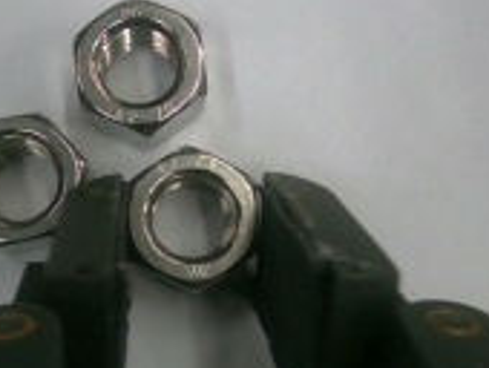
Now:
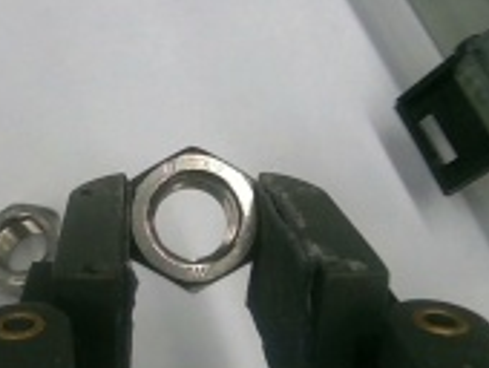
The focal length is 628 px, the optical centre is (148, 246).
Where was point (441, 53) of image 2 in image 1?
out of view
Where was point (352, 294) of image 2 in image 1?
on the gripper
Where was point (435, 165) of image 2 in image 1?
out of view
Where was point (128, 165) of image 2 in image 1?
out of view
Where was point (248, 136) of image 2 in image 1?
out of view
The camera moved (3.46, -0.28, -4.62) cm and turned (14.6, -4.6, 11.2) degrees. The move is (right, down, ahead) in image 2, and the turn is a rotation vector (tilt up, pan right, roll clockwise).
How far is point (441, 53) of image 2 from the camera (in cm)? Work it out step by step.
In image 1: out of view, so can't triangulate
Depth: about 16.4 cm
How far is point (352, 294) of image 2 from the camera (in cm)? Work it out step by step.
In image 1: it moves with the camera, so can't triangulate
Depth: about 7.3 cm
